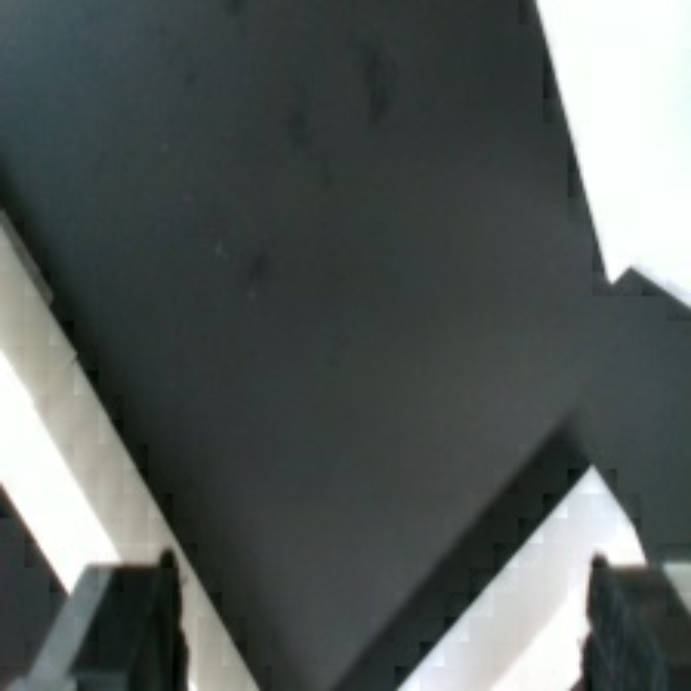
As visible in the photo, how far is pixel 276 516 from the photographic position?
20.8cm

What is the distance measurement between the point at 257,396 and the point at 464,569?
100 mm

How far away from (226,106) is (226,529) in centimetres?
9.8

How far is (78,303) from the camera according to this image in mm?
189

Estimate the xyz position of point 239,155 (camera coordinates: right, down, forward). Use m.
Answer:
(-0.042, -0.039, 0.183)

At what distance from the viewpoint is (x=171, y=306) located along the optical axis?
0.627ft

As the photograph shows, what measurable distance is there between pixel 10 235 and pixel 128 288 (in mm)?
43

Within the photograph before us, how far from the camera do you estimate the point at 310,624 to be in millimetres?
217

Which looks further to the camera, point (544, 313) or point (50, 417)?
point (544, 313)

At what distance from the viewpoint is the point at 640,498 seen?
214mm

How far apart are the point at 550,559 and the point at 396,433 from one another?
71 millimetres

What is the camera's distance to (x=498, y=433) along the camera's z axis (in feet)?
0.68

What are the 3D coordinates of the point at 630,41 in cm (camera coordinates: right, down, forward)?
(10.4, -6.3, 18.2)

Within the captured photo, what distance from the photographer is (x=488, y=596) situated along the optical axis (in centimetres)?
21.7

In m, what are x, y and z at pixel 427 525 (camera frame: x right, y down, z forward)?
(0.033, 0.046, 0.212)

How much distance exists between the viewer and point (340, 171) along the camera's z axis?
0.18 metres

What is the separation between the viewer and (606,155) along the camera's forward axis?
0.19m

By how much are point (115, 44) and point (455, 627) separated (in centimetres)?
19.1

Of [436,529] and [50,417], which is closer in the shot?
[50,417]

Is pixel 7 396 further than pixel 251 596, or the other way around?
pixel 251 596
